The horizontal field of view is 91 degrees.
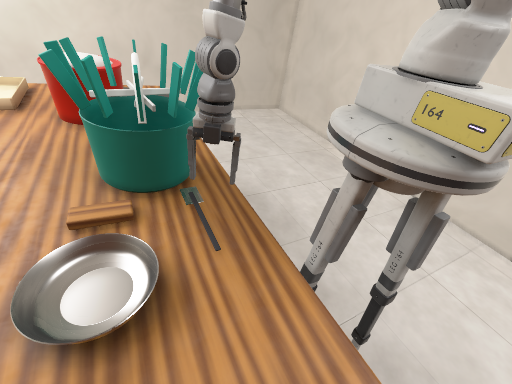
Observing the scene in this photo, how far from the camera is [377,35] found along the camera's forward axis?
7.856 feet

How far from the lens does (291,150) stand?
281.2 cm

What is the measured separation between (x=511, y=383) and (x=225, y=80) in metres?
1.759

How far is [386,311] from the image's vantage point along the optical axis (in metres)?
1.345

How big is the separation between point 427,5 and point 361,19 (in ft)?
2.122

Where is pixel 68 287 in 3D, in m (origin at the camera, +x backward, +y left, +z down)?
(-0.474, 0.354, 0.181)

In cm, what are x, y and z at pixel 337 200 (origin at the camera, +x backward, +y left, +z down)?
(-57.1, -18.6, 1.9)

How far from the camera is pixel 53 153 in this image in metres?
0.838

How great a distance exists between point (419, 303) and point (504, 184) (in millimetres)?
1137

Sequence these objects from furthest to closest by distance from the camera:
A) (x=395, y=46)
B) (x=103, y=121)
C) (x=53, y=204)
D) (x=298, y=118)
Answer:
(x=298, y=118), (x=395, y=46), (x=103, y=121), (x=53, y=204)

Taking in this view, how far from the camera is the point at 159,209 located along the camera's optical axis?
0.691 m

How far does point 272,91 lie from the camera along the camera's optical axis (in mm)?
3786

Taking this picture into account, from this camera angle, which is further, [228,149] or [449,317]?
[228,149]

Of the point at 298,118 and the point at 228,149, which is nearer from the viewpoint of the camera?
the point at 228,149

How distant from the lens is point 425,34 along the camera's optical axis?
0.415m

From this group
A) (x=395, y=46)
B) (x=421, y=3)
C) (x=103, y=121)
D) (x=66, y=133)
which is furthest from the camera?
(x=395, y=46)

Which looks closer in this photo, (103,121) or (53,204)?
(53,204)

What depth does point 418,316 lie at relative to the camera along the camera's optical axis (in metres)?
1.348

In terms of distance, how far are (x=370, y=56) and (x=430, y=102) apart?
2.556 metres

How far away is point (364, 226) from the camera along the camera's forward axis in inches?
74.89

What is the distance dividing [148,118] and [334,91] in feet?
8.624

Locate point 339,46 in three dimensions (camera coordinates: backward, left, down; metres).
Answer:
(-2.795, -0.931, -1.623)

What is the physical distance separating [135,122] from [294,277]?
0.734m
